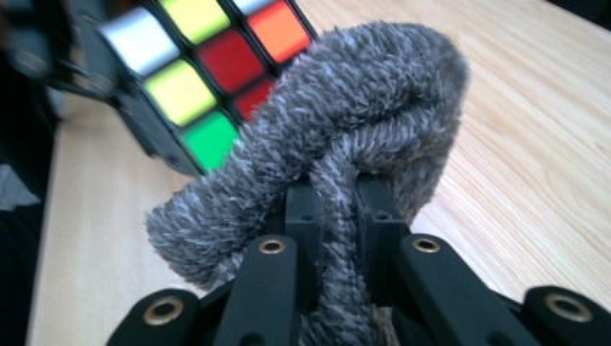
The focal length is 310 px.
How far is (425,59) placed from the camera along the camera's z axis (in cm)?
9.2

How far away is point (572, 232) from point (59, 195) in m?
0.36

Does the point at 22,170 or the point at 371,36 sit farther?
the point at 22,170

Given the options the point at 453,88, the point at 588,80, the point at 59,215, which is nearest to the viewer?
the point at 453,88

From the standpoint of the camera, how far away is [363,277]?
0.08 m

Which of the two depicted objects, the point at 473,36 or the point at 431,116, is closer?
the point at 431,116

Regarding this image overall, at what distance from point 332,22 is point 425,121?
13.61 inches

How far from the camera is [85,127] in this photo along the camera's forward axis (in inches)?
10.78

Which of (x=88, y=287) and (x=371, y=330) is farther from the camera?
(x=88, y=287)

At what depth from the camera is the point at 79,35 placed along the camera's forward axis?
0.350 ft

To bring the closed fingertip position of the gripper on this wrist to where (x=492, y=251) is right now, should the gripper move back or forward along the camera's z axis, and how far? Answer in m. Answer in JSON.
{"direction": "forward", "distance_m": 0.088}

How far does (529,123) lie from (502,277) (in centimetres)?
15.8

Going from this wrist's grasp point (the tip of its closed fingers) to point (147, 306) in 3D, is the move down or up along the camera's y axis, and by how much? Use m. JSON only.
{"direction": "down", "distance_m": 0.018}

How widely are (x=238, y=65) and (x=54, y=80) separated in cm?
6.4

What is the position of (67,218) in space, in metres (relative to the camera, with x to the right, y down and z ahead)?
(-0.166, 0.032, 0.216)

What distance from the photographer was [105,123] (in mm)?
277

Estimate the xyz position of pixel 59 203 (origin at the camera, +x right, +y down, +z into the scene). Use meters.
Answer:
(-0.177, 0.023, 0.224)

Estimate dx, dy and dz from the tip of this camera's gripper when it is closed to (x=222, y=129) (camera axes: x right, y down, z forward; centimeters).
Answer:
(-4.0, -2.3, 0.6)

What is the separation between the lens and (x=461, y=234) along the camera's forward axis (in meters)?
0.21

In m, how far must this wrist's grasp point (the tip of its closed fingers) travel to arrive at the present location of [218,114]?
0.05

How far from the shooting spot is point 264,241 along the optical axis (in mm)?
71

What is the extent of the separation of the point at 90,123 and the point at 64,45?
0.634ft

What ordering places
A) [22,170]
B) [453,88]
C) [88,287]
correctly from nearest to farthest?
[453,88], [88,287], [22,170]

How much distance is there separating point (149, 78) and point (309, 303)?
0.301 feet

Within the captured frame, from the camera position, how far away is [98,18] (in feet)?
0.35

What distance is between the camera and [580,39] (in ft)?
1.20

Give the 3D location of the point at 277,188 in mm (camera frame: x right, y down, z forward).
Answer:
(-8, 4, 90)
